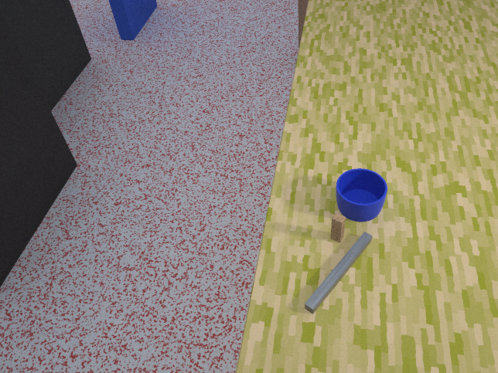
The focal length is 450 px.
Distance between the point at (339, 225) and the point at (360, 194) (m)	0.11
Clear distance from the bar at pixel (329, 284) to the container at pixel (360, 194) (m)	0.03
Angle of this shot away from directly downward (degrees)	43
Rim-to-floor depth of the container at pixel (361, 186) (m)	0.04
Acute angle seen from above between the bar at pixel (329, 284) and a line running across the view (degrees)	49
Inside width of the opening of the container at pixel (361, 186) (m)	0.07
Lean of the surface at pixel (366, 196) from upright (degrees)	89
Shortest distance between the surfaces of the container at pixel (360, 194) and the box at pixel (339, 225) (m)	0.03
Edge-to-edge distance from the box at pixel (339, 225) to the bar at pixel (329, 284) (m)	0.02
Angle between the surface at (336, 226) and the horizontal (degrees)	90
